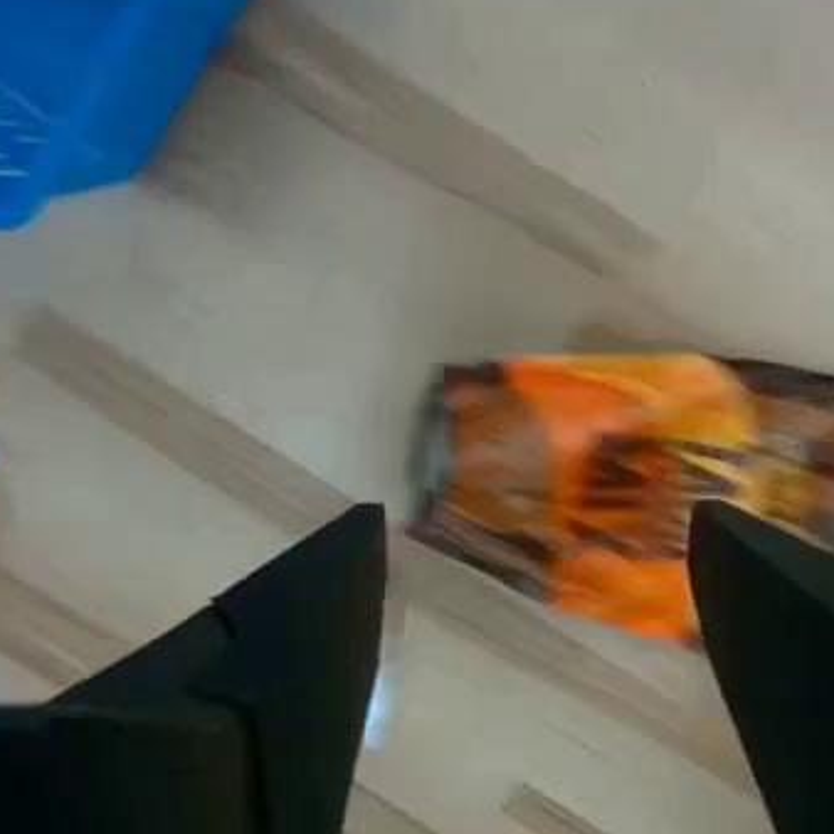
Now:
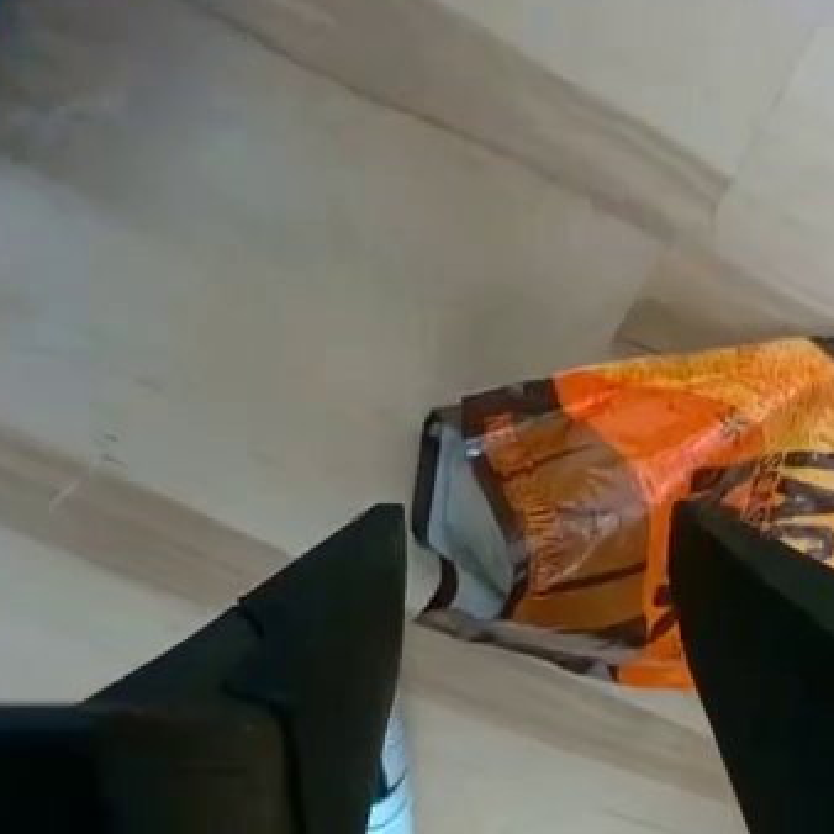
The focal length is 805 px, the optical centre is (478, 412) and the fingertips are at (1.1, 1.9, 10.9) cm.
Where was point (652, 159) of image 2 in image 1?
[603, 223]
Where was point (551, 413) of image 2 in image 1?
[502, 384]
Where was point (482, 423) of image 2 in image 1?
[454, 385]
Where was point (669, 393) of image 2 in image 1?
[592, 383]
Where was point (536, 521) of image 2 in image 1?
[472, 443]
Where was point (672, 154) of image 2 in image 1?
[618, 221]
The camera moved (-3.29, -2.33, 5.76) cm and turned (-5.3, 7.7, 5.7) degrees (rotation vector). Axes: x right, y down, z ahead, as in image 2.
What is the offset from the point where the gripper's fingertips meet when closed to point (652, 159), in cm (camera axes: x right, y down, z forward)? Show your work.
Same point in image 1: (603, 223)
Lens distortion: small
Without the rotation = (603, 223) rotated by (5.3, -7.7, -5.7) degrees = (472, 138)
Disparity in x = 472 - 652 = -180 px
Pixels from centre = 472 - 478 = -6 px
Depth = (focal length · move right - pixels from centre · move ahead) / disparity = (805 · (-3.29) - (-6) · 5.76) / (-180) = (-2648.45 - (-34.56)) / (-180) = -2613.89 / (-180) = 14.5 cm
Right of the camera = (x - centre x) · depth / focal length = (652 - 478) · 14.5 / 805 = 3.1 cm
Down from the camera = (y - centre y) · depth / focal length = (159 - 412) · 14.5 / 805 = -4.6 cm
Offset = (right, down, depth) - fingertips = (3.1, -4.6, 14.5) - (1.1, 1.9, 10.9) = (2.0, -6.5, 3.6) cm
Between the fingers? no
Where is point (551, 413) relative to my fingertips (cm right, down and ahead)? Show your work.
Same point in image 1: (502, 384)
Lens distortion: small
Without the rotation = (502, 384) rotated by (5.3, -7.7, -5.7) degrees = (387, 312)
Disparity in x = 387 - 551 = -164 px
Pixels from centre = 387 - 478 = -91 px
Depth = (focal length · move right - pixels from centre · move ahead) / disparity = (805 · (-3.29) - (-91) · 5.76) / (-164) = (-2648.45 - (-524.16)) / (-164) = -2124.29 / (-164) = 13.0 cm
Right of the camera = (x - centre x) · depth / focal length = (551 - 478) · 13.0 / 805 = 1.2 cm
Down from the camera = (y - centre y) · depth / focal length = (413 - 412) · 13.0 / 805 = 0.0 cm
Offset = (right, down, depth) - fingertips = (1.2, 0.0, 13.0) - (1.1, 1.9, 10.9) = (0.1, -1.9, 2.1) cm
Between the fingers? no
